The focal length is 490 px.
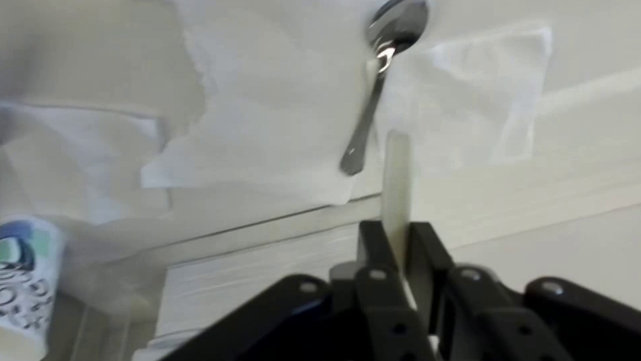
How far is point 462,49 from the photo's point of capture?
33.9 cm

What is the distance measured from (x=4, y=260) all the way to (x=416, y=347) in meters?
0.417

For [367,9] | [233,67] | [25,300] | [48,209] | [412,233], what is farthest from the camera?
[48,209]

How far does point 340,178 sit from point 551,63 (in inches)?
7.10

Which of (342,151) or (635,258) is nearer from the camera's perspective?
(342,151)

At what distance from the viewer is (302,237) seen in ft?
1.557

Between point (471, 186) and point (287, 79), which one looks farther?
point (471, 186)

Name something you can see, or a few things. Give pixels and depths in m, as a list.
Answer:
- spoon (371,98): 0.362 m
- cup (7,284): 0.382 m

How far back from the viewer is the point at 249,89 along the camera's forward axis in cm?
35.1

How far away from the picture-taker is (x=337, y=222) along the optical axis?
1.533 feet

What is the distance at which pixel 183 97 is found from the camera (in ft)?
1.160

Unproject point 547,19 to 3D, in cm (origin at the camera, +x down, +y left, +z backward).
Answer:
(-10.4, -14.6, -32.6)

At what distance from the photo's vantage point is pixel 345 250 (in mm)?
447

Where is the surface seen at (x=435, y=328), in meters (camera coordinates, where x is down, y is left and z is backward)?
(0.042, -0.032, -0.137)

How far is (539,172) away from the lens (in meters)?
0.435

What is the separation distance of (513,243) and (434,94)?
8.60 inches

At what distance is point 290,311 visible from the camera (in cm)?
10.8
